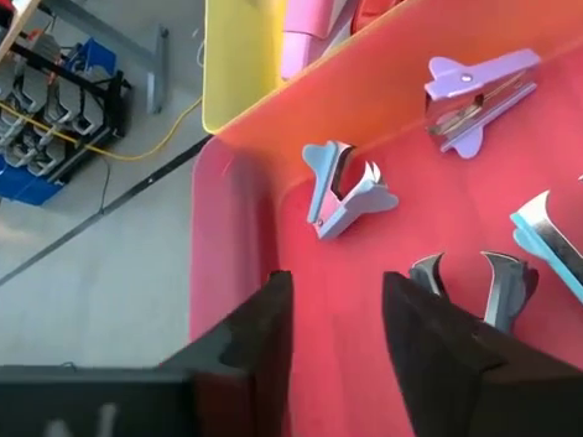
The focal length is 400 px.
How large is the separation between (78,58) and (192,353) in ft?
12.099

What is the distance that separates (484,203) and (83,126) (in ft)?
9.435

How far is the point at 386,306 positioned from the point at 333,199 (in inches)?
5.30

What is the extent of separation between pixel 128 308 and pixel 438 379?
217.2 centimetres

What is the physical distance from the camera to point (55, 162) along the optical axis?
2.833m

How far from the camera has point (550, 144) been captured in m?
0.177

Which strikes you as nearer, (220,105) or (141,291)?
(220,105)

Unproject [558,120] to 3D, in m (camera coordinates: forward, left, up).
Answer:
(0.178, -0.122, 0.045)

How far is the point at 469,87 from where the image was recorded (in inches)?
6.81

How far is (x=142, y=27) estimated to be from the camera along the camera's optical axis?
3.058 metres

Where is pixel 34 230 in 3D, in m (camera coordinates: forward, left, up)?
(3.241, 2.053, -0.100)

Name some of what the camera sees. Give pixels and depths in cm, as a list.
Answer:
- black staple remover (510, 287): 16.2 cm

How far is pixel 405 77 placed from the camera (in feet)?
0.648

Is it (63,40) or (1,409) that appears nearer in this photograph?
(1,409)

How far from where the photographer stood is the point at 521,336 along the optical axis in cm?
16.2

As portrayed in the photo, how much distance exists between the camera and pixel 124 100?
2.858m

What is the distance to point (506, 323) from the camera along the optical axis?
16.1 cm

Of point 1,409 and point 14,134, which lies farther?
point 14,134
